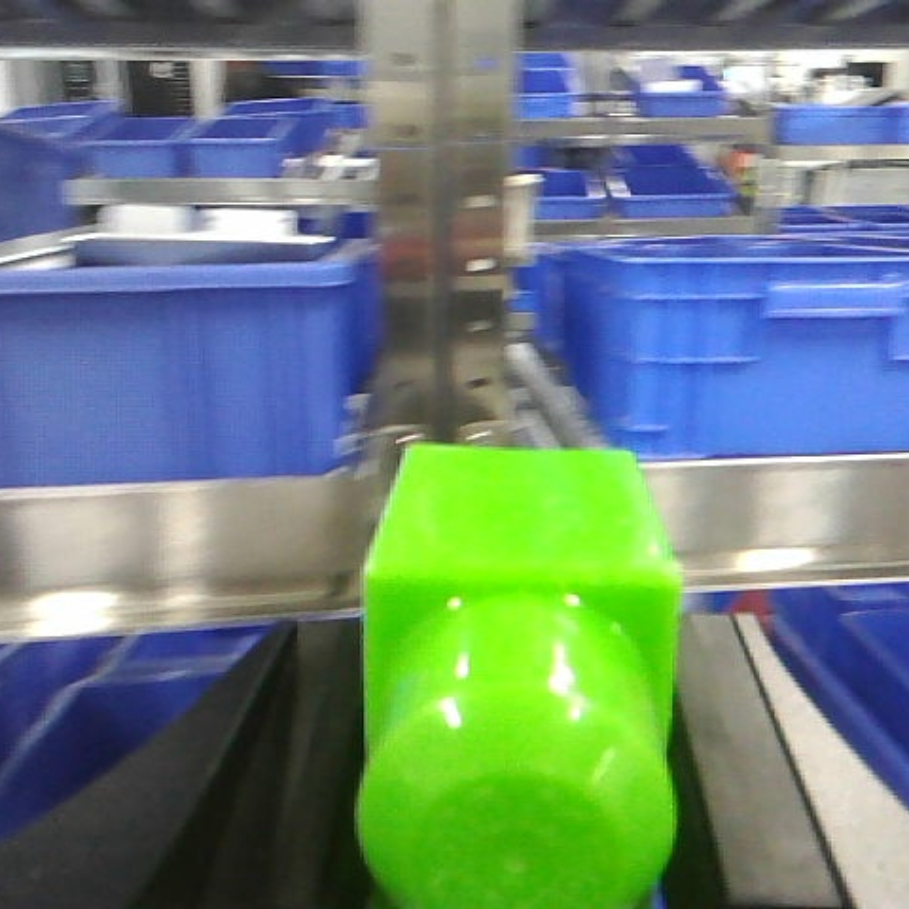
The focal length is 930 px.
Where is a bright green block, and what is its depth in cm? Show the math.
Location: (521, 586)
Opposite edges: (365, 675), (670, 683)
Size in the image = sqrt((670 - 365)^2 + (683 - 675)^2) = 305 px
Actual size ≈ 3.0 cm
Distance from the camera = focal length * actual size / size in the image = 930 * 3.0 / 305 = 9.1 cm
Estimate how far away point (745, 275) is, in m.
0.729
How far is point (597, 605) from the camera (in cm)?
9.1
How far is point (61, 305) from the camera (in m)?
0.628
